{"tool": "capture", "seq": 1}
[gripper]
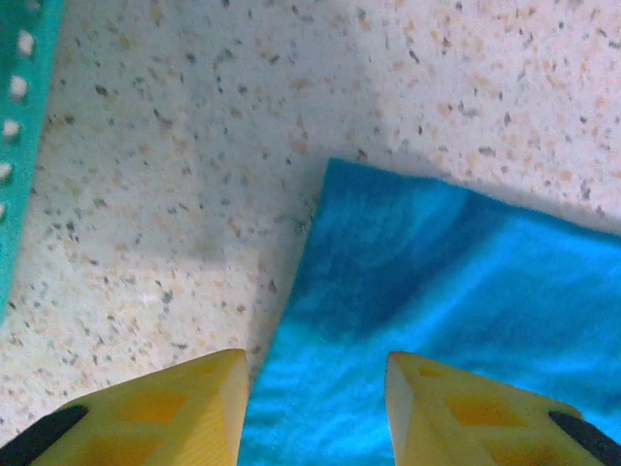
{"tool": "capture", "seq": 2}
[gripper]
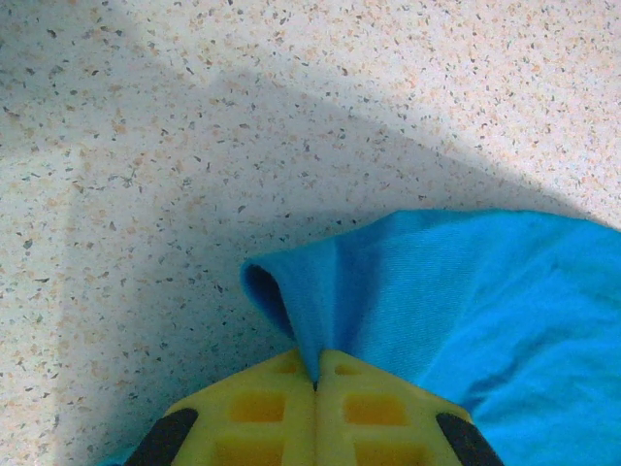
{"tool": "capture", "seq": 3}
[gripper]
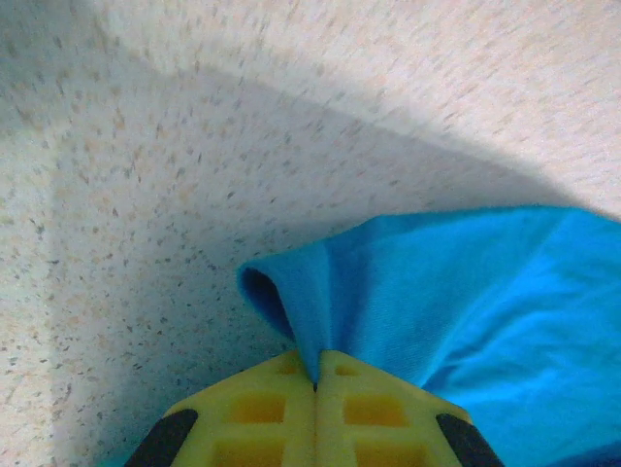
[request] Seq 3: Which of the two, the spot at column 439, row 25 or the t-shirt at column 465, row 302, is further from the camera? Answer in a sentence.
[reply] As for the spot at column 439, row 25 and the t-shirt at column 465, row 302, the farther away is the spot at column 439, row 25.
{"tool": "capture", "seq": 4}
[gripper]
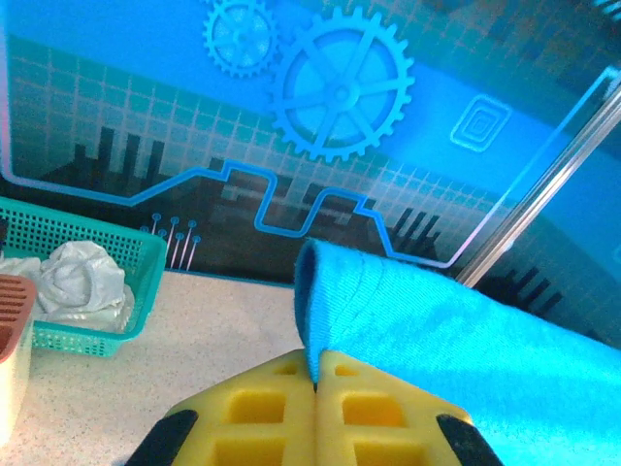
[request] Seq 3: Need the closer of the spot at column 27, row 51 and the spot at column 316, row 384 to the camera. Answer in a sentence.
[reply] Of the spot at column 27, row 51 and the spot at column 316, row 384, the camera is closer to the spot at column 316, row 384.
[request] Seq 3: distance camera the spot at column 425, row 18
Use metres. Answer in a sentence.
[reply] The range from the camera to the spot at column 425, row 18 is 0.246 meters.
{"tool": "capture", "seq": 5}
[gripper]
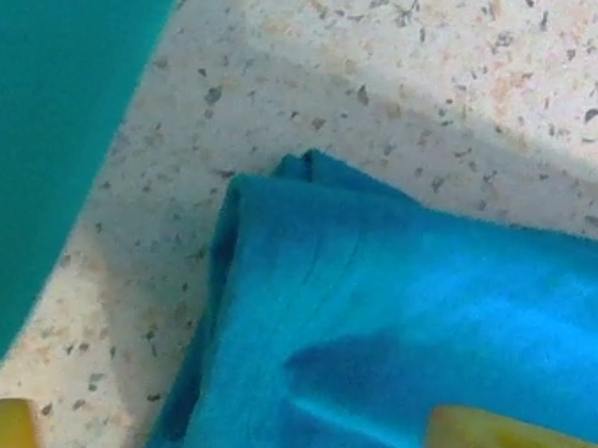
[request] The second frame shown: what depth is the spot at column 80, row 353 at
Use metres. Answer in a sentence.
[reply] The camera sees the spot at column 80, row 353 at a depth of 0.168 meters.
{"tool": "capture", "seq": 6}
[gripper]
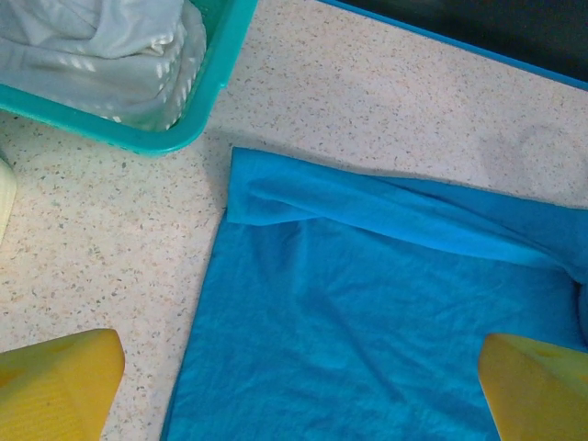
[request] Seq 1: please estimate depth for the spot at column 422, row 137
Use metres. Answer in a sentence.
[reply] From the lens, the spot at column 422, row 137 is about 0.112 meters away.
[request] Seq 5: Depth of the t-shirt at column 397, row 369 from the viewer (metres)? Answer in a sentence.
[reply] The camera depth at the t-shirt at column 397, row 369 is 0.117 meters.
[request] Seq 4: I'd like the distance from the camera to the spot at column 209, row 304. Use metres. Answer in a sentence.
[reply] The spot at column 209, row 304 appears at a camera distance of 0.827 meters.
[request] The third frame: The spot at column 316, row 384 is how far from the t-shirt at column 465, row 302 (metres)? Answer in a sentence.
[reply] Going straight from the t-shirt at column 465, row 302 to the spot at column 316, row 384 covers 0.159 meters.
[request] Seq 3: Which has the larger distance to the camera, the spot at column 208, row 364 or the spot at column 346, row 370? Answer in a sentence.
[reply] Of the two, the spot at column 208, row 364 and the spot at column 346, row 370, the farther is the spot at column 208, row 364.
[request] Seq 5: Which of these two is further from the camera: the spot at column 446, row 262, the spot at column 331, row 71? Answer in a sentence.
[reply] Of the two, the spot at column 446, row 262 and the spot at column 331, row 71, the farther is the spot at column 331, row 71.
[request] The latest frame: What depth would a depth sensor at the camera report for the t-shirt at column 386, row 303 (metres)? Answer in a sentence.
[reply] From where the picture was taken, the t-shirt at column 386, row 303 is about 0.340 meters away.
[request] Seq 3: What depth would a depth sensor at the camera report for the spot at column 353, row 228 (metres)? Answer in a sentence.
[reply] In camera coordinates, the spot at column 353, row 228 has a depth of 0.212 meters.
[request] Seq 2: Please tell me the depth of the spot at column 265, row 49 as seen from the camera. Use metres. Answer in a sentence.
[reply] The distance between the camera and the spot at column 265, row 49 comes out to 0.187 meters.
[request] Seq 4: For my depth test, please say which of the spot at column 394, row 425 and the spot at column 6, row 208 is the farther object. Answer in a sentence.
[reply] Between the spot at column 394, row 425 and the spot at column 6, row 208, the one lying at greater depth is the spot at column 6, row 208.
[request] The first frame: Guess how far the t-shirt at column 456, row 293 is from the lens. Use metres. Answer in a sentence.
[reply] The depth of the t-shirt at column 456, row 293 is 0.116 meters.
